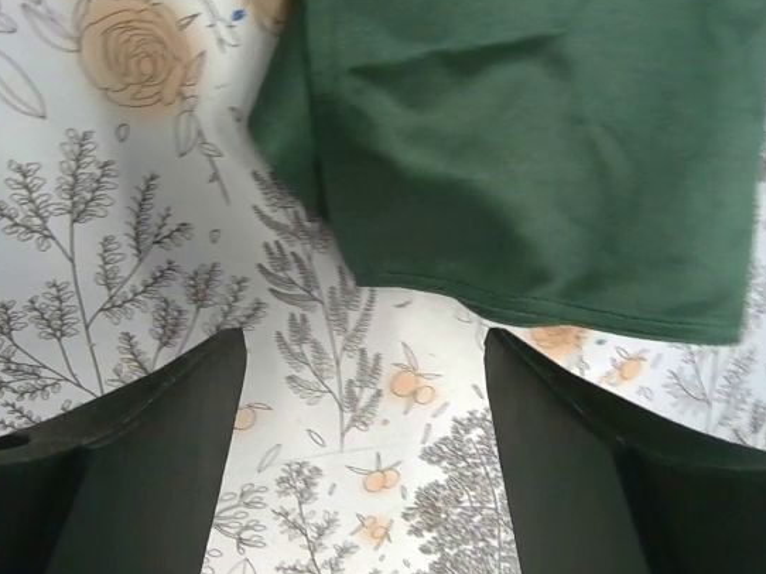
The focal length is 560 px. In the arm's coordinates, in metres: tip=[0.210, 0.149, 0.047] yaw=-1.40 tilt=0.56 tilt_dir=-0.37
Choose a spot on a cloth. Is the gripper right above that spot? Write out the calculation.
Cloth: pixel (560, 61)
Where the gripper would land: (329, 284)
Offset right in the image ≈ 0.062 m
Offset up in the image ≈ 0.069 m
Image right, in the arm's axes = (cos(yaw), sin(yaw)) = (cos(-1.40), sin(-1.40)) = (0.170, -0.985)
Image up, in the arm's axes = (-sin(yaw), cos(yaw)) = (0.985, 0.170)
Move = offset right × image right + offset up × image up = 0.062 × (0.170, -0.985) + 0.069 × (0.985, 0.170) = (0.079, -0.049) m
Goal = tip + move = (0.210, 0.149) + (0.079, -0.049) = (0.289, 0.100) m
Length of the move = √(0.079² + (-0.049)²) = 0.093 m
Lined up (within 0.02 m)? 0.093 ≥ 0.02, so no
